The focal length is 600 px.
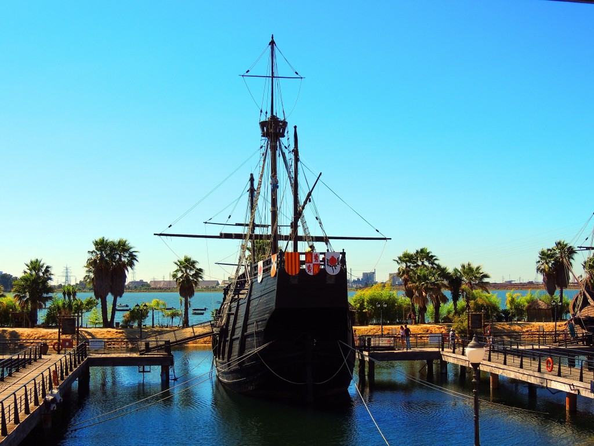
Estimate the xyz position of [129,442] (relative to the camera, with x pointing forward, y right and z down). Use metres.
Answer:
(21.70, -6.07, 7.94)

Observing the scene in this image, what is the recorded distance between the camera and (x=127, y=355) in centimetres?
3291

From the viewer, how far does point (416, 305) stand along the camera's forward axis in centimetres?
6112

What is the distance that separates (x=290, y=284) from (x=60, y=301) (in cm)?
4128

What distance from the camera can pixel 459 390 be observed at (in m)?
30.6

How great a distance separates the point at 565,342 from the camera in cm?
3616

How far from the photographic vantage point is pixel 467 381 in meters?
33.0

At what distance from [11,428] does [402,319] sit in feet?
160

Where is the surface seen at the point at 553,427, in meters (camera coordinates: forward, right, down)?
(22.73, 9.75, 7.77)

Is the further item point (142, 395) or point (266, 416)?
point (142, 395)

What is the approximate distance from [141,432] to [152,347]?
1201cm

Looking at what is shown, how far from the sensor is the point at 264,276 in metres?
27.9

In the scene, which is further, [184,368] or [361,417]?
[184,368]

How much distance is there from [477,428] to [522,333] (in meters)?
28.6

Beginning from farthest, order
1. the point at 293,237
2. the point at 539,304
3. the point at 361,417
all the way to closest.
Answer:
1. the point at 539,304
2. the point at 293,237
3. the point at 361,417

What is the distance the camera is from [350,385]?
107ft

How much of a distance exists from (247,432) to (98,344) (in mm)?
14901

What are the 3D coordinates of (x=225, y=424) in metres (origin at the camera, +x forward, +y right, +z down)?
(24.22, -2.90, 8.16)

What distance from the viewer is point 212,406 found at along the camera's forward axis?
90.5ft

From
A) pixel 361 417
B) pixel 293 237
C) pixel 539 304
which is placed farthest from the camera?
pixel 539 304

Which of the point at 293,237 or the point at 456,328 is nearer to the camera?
the point at 293,237

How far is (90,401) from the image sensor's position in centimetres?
2905

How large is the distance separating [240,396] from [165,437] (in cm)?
709
